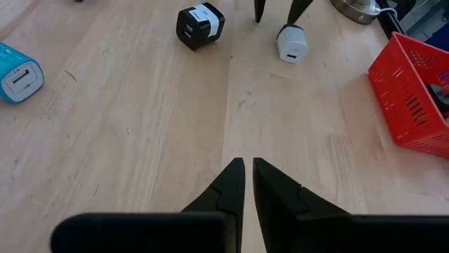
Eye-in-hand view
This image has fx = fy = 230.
1. The white plug would end up on which side, left or right, if the picture were turned through 360°?
Right.
2. Facing the lens head-on, would the red basket at (410, 64) be off to your right or left?
Left.
3. If the two objects switched spots, which would shift left in the camera's view, the white plug or the black cube at (200, 24)?
The white plug.
